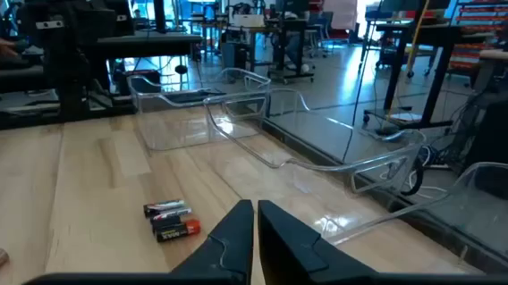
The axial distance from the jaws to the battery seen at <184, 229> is 17.6 centimetres.
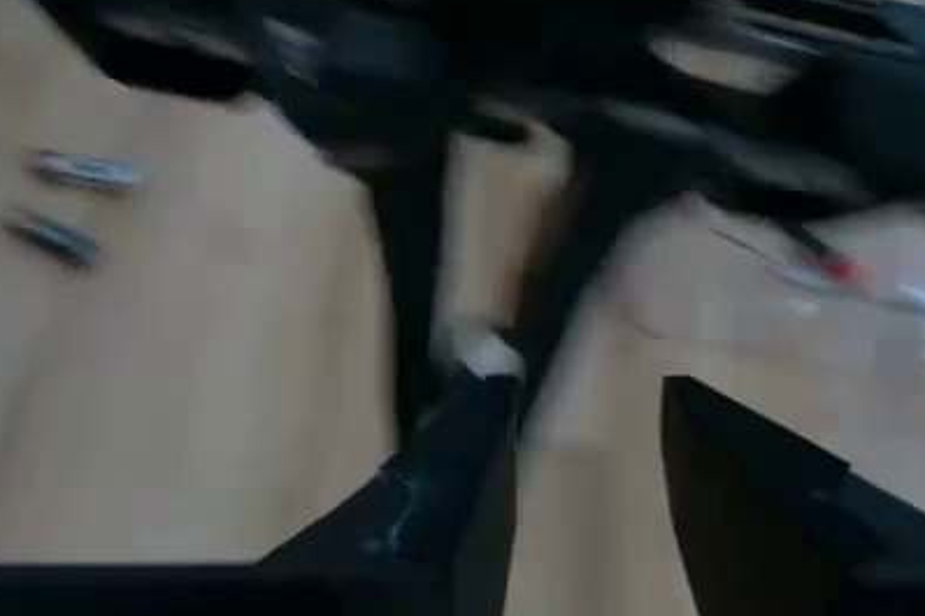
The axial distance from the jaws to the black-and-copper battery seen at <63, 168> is 27.4 centimetres.
